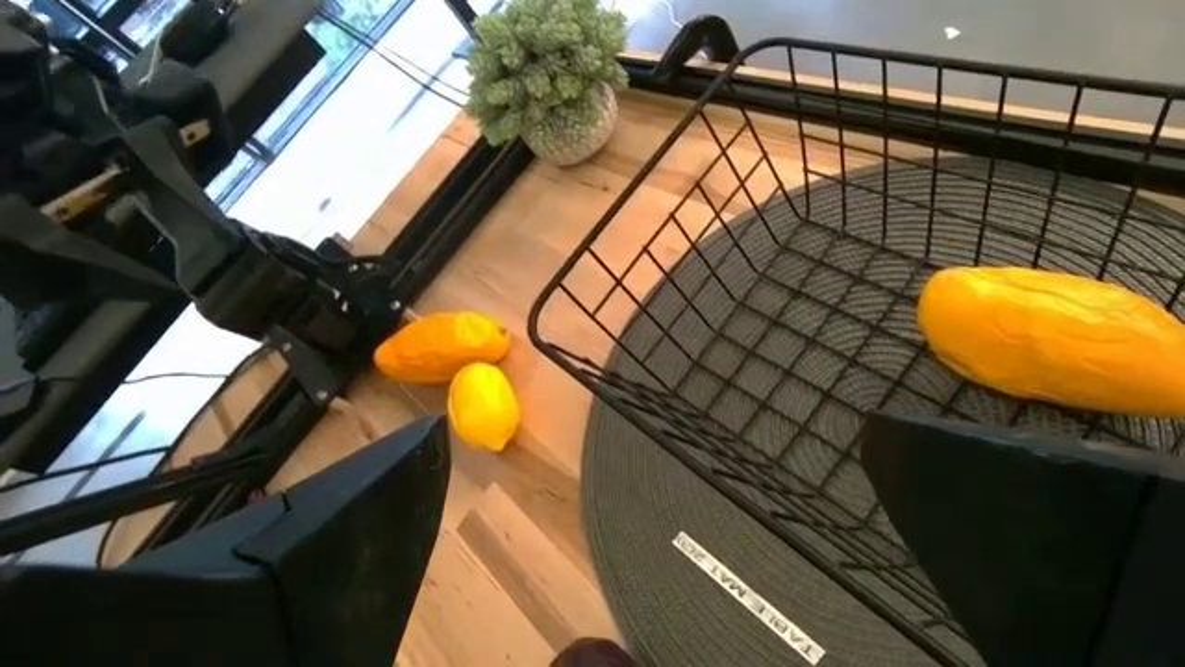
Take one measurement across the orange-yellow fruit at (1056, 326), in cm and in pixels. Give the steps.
Real size ≈ 5.8 cm
Opposite edges: (1043, 399), (1066, 275)
Apparent size = √((1066 − 1043)² + (399 − 275)²) = 126 px
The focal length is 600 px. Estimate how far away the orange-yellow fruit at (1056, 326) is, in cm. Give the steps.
Distance from the camera = focal length × real size ÷ apparent size = 600 × 5.8 ÷ 126 = 27.6 cm
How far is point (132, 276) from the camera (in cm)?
29.2
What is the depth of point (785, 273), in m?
0.410
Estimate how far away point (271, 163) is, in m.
3.336
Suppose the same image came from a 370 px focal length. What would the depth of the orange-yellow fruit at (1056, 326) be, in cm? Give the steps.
Distance from the camera = focal length × real size ÷ apparent size = 370 × 5.8 ÷ 126 = 17.0 cm
